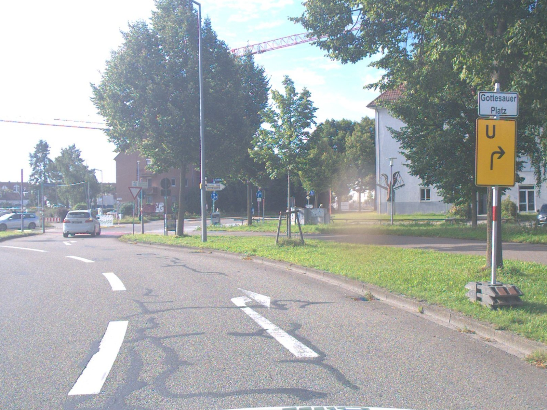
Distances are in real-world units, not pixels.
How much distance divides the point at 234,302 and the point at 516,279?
193 inches

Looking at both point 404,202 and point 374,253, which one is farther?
point 404,202

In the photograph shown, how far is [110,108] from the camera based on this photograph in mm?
25335

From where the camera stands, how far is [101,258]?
1732 cm

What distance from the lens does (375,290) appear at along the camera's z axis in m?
9.75

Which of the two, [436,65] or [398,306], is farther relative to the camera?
[436,65]

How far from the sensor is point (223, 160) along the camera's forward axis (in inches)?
996

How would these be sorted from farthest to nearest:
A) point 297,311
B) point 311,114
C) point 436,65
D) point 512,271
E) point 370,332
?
point 311,114
point 436,65
point 512,271
point 297,311
point 370,332

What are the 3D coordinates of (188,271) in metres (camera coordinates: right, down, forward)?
(-2.03, 1.52, 13.32)

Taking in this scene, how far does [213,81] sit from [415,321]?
2299 cm

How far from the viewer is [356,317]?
752 cm

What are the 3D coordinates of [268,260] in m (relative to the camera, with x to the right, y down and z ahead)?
(-0.12, 1.48, 15.50)

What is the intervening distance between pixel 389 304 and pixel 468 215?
45368mm

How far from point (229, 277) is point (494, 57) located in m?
6.82

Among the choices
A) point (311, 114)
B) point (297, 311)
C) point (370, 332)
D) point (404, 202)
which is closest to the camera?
point (370, 332)

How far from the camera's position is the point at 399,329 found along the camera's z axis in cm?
681

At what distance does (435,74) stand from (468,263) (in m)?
4.15

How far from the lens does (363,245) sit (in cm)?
1877

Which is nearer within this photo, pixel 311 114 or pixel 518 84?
pixel 518 84

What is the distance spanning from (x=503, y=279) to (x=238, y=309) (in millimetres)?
4728

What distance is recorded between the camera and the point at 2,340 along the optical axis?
6559mm

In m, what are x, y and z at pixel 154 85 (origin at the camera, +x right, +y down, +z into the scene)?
(-5.28, -5.05, 24.75)

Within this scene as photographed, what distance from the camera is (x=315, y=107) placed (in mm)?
19156
